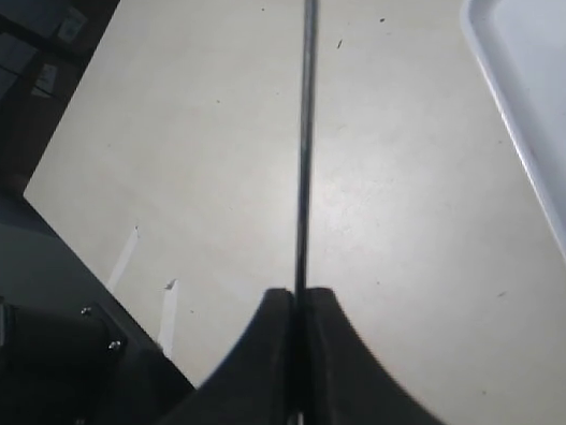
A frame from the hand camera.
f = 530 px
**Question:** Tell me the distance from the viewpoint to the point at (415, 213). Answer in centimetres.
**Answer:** About 32.6 cm.

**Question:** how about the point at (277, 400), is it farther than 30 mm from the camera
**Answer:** Yes.

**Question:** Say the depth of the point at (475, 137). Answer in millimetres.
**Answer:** About 313 mm.

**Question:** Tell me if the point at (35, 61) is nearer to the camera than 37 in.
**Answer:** No.

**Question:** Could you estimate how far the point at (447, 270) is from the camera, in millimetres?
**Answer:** About 300 mm.

